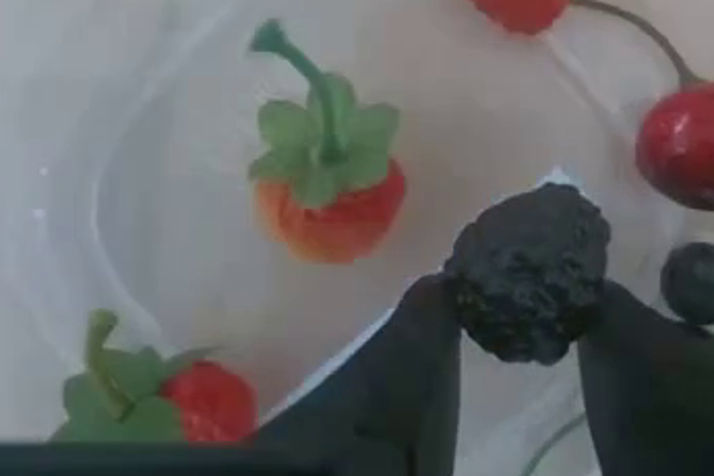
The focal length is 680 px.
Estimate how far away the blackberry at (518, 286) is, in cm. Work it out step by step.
Real size ~ 2.8 cm
Opposite edges: (470, 335), (597, 208)
Apparent size = sqrt((597 - 470)**2 + (335 - 208)**2) = 180 px
Distance = focal length * real size / apparent size = 680 * 2.8 / 180 = 10.6 cm
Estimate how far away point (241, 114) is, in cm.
14.3
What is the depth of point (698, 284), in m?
0.12
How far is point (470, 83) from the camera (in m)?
0.14
